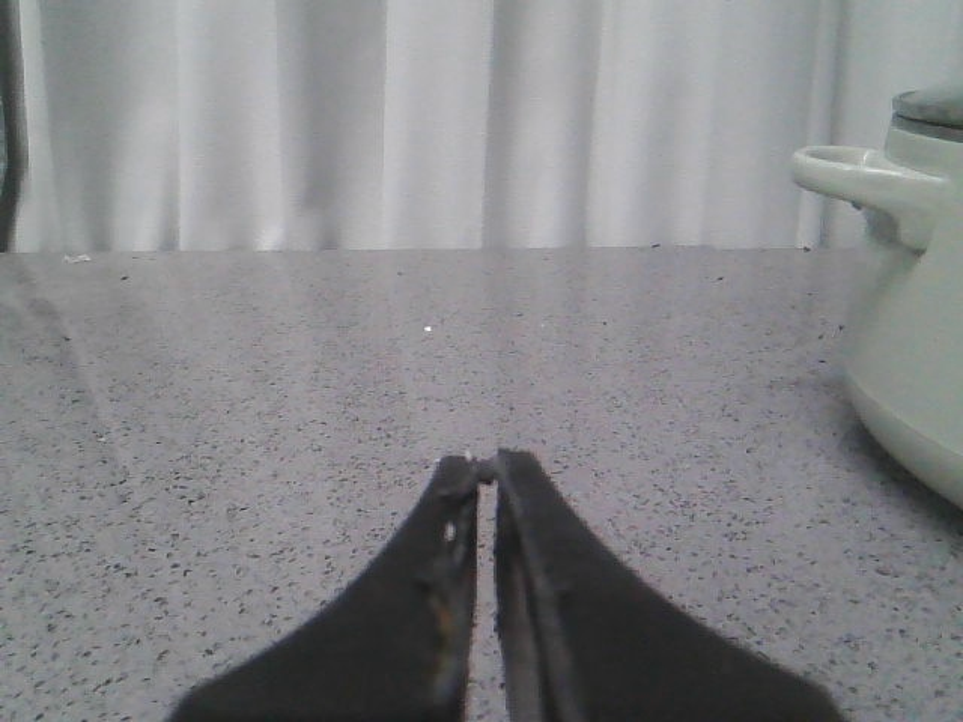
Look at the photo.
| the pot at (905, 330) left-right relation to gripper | Right. |
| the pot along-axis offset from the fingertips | 148 mm. |
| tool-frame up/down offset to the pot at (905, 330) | Down: 20 mm. |
